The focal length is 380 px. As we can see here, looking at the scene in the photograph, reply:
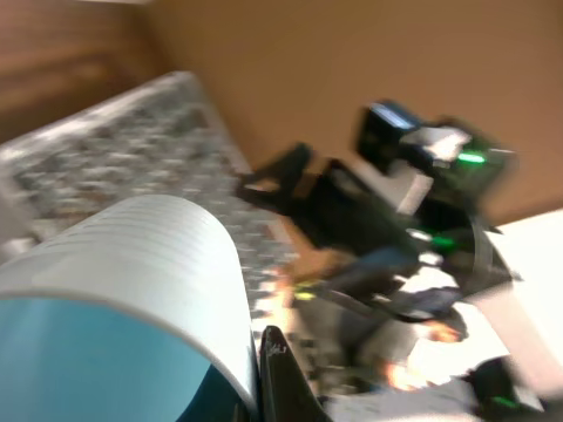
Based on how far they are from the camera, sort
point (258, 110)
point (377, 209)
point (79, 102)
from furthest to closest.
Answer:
point (258, 110) > point (79, 102) > point (377, 209)

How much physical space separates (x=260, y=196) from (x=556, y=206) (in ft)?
2.385

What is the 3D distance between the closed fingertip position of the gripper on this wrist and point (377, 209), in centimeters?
20.6

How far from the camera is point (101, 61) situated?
0.637 meters

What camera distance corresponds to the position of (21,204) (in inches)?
12.14

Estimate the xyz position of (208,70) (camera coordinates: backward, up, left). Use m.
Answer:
(-0.889, 0.330, 0.175)

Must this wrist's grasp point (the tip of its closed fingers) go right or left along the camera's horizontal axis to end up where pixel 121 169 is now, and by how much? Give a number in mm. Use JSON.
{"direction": "left", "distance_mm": 238}

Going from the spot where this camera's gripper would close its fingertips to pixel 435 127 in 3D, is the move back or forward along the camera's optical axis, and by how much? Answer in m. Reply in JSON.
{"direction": "forward", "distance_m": 0.168}

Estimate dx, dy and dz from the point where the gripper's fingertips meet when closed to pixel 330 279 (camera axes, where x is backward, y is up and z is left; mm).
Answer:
(-140, -8, -36)

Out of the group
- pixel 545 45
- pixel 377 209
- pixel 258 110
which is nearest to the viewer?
pixel 377 209

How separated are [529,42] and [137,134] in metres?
0.698

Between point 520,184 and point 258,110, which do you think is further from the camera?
point 258,110

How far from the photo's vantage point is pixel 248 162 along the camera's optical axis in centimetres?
97.2

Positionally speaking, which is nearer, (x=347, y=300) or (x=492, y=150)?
(x=347, y=300)

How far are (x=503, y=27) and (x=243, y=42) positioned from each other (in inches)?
19.82

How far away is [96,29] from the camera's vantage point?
0.657 metres

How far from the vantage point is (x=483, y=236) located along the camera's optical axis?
13.80 inches

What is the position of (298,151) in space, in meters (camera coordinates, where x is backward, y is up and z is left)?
(-0.300, 0.046, -0.012)

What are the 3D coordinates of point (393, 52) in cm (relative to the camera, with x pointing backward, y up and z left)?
(-74.5, 30.6, -21.4)

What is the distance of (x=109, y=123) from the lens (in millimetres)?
576

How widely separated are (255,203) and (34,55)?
1.422 ft

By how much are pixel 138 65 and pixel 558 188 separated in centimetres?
89.8

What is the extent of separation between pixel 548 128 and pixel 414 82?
0.919 ft

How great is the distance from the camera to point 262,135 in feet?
3.059

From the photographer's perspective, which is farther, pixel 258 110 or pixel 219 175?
pixel 258 110

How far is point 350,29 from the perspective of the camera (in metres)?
0.801

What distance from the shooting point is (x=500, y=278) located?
1.162 ft
